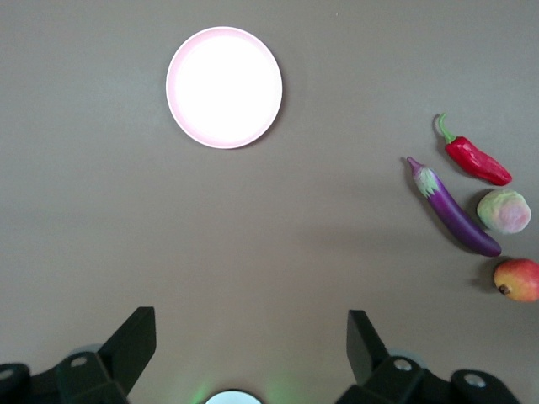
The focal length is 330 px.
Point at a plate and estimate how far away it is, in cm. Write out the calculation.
Location: (223, 76)
Endpoints: (224, 27), (224, 148)
Apparent span = 148 - 27 = 121 px
True span ≈ 19.8 cm
Depth = focal length * true span / apparent span = 330 * 19.8 / 121 = 54.0 cm
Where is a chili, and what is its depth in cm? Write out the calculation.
Location: (472, 160)
Endpoints: (438, 127), (503, 186)
Apparent span = sqrt((503 - 438)^2 + (186 - 127)^2) = 88 px
True span ≈ 15.6 cm
Depth = focal length * true span / apparent span = 330 * 15.6 / 88 = 58.5 cm
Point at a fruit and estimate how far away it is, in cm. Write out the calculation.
Location: (515, 275)
Endpoints: (516, 258), (516, 300)
Apparent span = 300 - 258 = 42 px
True span ≈ 7.4 cm
Depth = focal length * true span / apparent span = 330 * 7.4 / 42 = 58.1 cm
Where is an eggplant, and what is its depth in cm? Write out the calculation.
Location: (459, 223)
Endpoints: (410, 166), (490, 256)
Apparent span = sqrt((490 - 410)^2 + (256 - 166)^2) = 120 px
True span ≈ 22.5 cm
Depth = focal length * true span / apparent span = 330 * 22.5 / 120 = 61.9 cm
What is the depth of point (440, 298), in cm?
64.2
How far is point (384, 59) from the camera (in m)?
0.560
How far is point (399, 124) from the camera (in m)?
0.581
